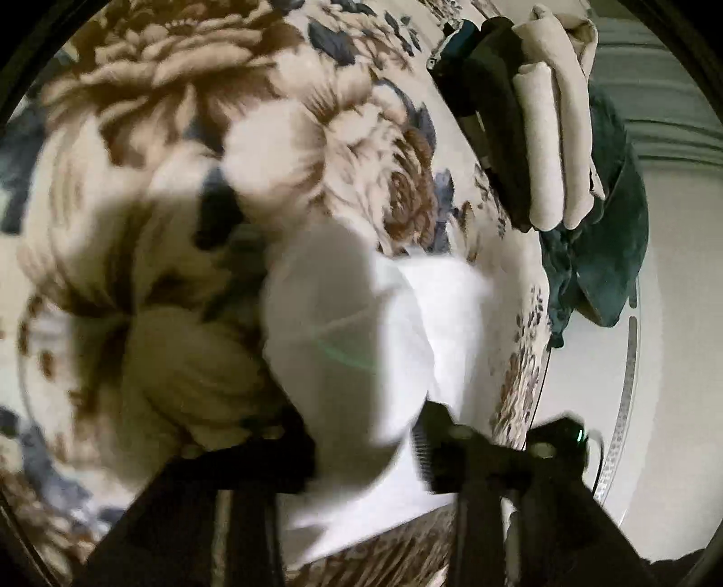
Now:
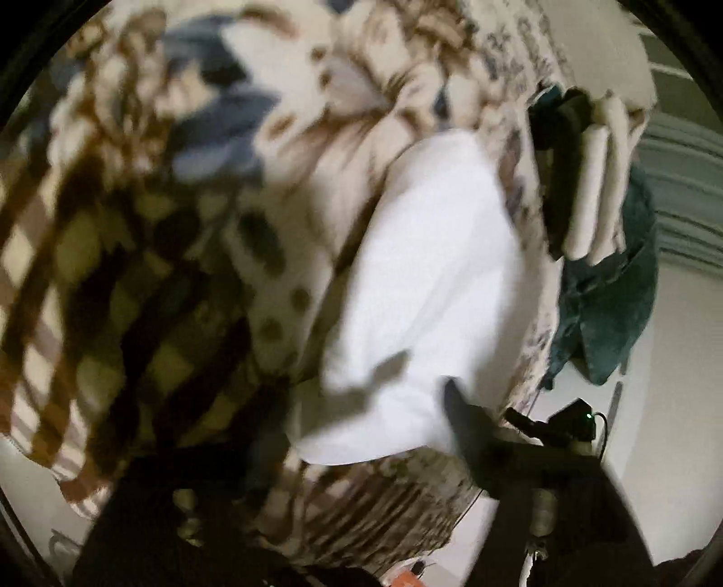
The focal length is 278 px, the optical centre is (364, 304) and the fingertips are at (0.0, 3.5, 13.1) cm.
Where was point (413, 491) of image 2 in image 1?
[404, 545]
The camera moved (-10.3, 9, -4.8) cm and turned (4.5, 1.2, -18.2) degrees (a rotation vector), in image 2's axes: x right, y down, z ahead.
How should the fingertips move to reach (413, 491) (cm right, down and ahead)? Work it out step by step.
Match in image 1: (404, 545)
Lens distortion: too large to triangulate
Estimated depth: about 25.1 cm
Right of the camera: about 5.4 cm
Down from the camera: about 20.4 cm
From the fingertips = (right, down, depth) - fingertips = (5.4, 20.4, 25.1) - (0.0, 3.5, 13.1) = (5.4, 16.9, 12.0) cm
Would the fingertips close on that exact spot? no
